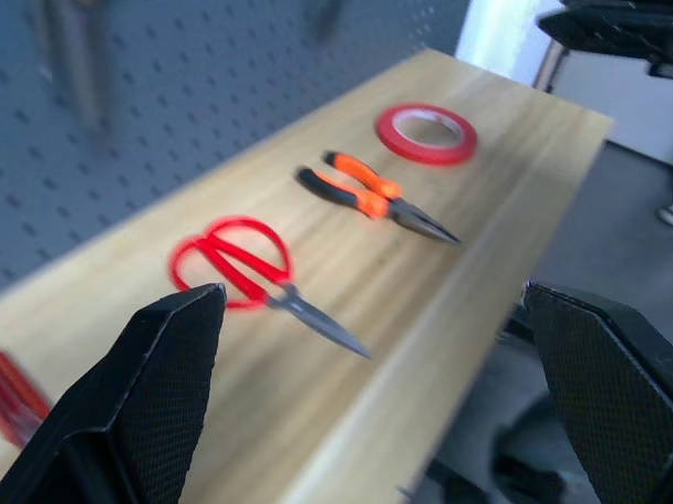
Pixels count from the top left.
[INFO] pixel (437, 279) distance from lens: 34.8 centimetres.
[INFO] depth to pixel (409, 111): 51.8 centimetres.
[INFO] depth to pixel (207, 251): 33.3 centimetres.
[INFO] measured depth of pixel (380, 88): 57.2 centimetres.
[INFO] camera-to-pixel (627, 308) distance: 7.8 centimetres.
